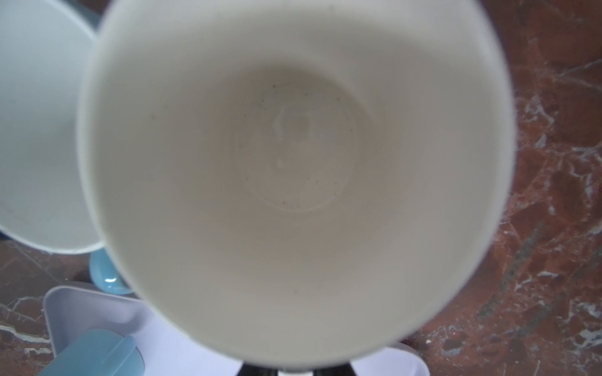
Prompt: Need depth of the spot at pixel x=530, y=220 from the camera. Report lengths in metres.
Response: 0.166

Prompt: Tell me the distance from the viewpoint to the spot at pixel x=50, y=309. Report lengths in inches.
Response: 8.5

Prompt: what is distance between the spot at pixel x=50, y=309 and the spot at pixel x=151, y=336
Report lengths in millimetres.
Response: 102

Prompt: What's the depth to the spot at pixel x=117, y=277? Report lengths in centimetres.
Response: 10.3

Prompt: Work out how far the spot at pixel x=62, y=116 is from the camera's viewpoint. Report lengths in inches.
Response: 4.2

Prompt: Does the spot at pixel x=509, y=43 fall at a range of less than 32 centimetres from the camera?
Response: Yes

